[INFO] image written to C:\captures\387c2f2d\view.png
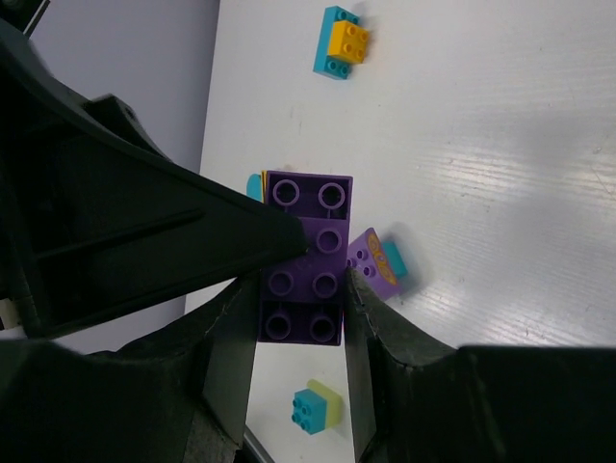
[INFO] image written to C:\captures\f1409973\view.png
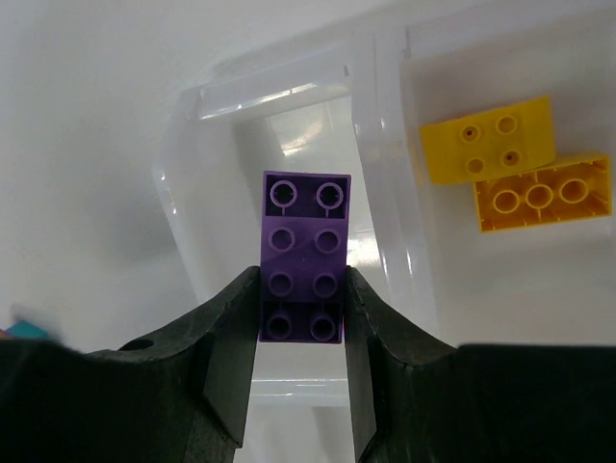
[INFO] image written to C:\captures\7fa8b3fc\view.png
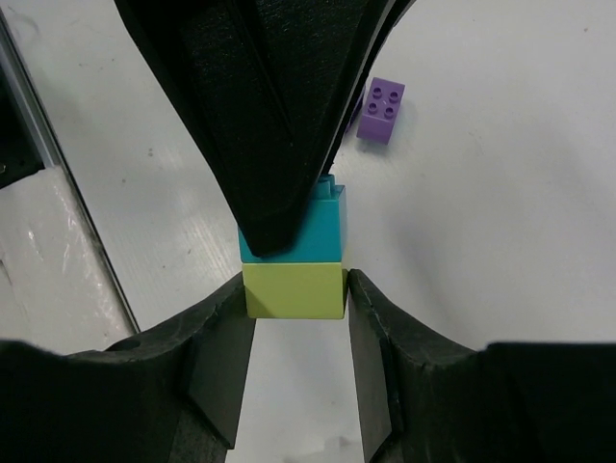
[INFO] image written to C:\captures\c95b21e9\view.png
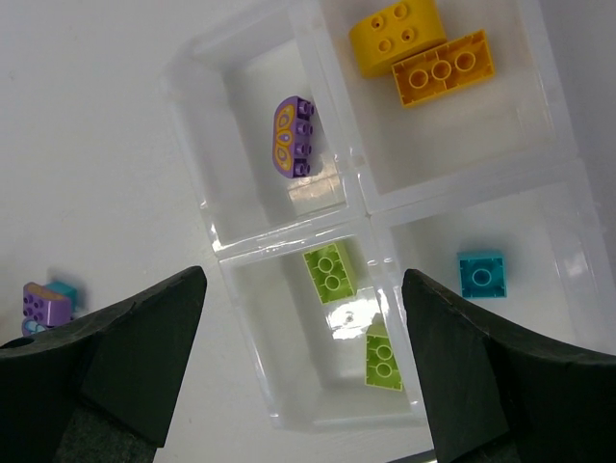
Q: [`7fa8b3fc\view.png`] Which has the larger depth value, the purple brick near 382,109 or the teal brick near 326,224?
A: purple brick
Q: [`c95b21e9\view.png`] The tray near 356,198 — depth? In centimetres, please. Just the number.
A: 24.0
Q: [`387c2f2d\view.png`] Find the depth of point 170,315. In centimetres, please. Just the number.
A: 78.3
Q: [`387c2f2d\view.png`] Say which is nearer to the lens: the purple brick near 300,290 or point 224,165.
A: purple brick near 300,290
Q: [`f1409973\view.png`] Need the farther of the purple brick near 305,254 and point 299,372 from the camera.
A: point 299,372
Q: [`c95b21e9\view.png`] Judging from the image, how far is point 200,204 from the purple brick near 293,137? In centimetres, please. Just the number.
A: 8.8
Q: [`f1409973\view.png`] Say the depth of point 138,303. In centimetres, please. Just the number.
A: 33.1
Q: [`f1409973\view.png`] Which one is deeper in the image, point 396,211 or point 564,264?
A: point 564,264
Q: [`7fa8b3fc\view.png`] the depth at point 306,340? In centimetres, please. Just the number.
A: 35.8
